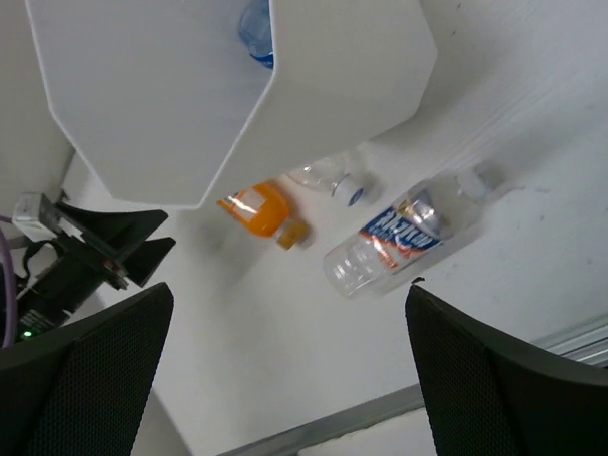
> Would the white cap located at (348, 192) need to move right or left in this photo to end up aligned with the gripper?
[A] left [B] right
[A]
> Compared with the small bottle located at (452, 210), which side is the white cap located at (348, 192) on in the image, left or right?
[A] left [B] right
[A]
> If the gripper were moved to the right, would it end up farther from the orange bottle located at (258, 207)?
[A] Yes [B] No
[A]
